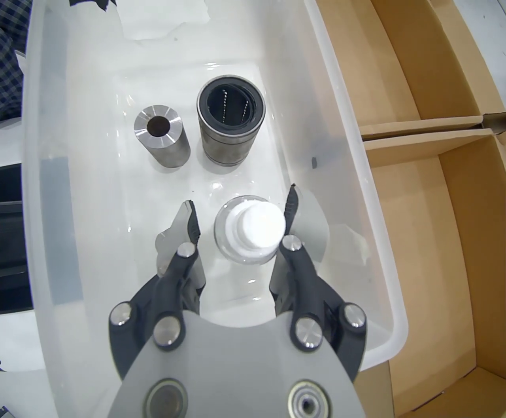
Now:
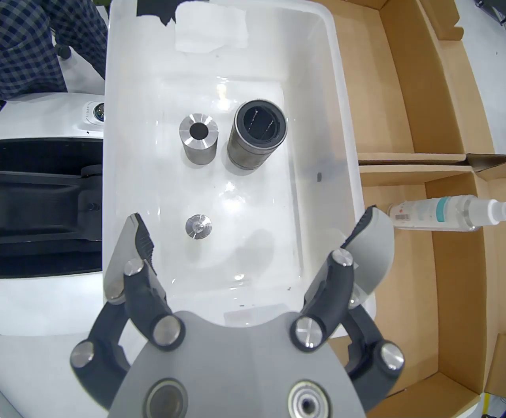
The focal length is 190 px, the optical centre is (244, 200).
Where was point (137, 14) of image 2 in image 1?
[71, 3]
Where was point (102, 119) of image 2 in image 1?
hidden
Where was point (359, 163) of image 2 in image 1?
[363, 138]
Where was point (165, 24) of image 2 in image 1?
[104, 9]
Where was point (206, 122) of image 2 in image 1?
[166, 114]
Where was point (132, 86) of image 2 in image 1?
[86, 89]
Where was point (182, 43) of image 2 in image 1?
[132, 29]
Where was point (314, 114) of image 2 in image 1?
[298, 88]
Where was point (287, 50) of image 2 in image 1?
[257, 19]
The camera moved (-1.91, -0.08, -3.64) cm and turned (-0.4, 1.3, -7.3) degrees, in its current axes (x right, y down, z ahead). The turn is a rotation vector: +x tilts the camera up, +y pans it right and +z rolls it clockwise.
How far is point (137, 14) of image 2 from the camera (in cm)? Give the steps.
Match in image 1: (71, 3)
Lens distortion: too large to triangulate
Depth ≈ 16.0 cm
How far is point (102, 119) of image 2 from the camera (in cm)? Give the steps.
Match in image 1: hidden, so can't triangulate
Depth ≈ 44.1 cm
